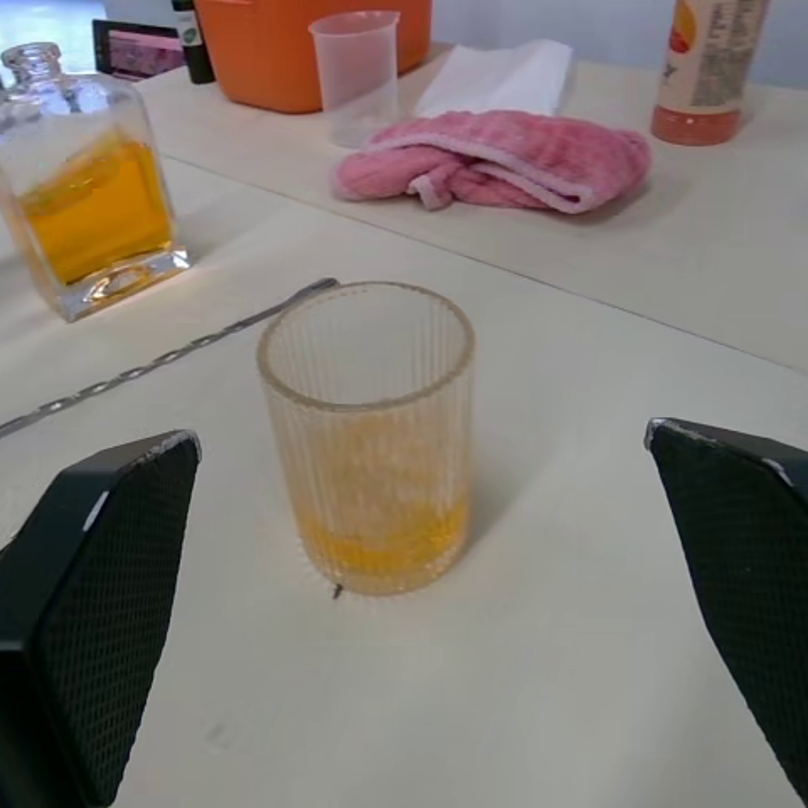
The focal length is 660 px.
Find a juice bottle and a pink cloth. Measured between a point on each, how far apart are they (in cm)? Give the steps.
Juice bottle: at (716, 32), depth ≈ 45.9 cm
Pink cloth: at (499, 159), depth ≈ 45.0 cm
Gap in the image plane ≈ 18.2 cm
Depth gap = 45.9 - 45.0 = 0.9 cm
Distance = √(gap in the image plane² + depth gap²) = √(18.2² + 0.9²) = 18.2 cm
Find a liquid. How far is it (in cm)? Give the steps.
Pixel: (98, 214)
Edge pixels: (37, 242), (159, 181)
Size in pixels = √((159 - 37)² + (242 - 181)²) = 136 px
Actual size ≈ 8.0 cm
Distance from the camera = focal length × actual size / size in pixels = 660 × 8.0 / 136 = 38.8 cm
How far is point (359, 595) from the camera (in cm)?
25.0
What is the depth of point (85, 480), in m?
0.072
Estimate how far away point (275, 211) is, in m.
0.505
